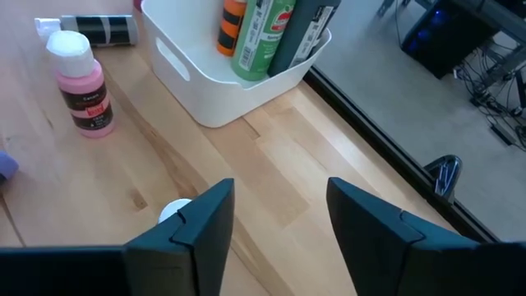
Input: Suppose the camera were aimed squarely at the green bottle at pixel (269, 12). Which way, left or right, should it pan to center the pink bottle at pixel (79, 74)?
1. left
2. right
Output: 1.
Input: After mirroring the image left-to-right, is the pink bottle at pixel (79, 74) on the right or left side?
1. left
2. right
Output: 2.
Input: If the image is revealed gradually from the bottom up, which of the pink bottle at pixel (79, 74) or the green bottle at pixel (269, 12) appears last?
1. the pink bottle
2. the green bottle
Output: 2.
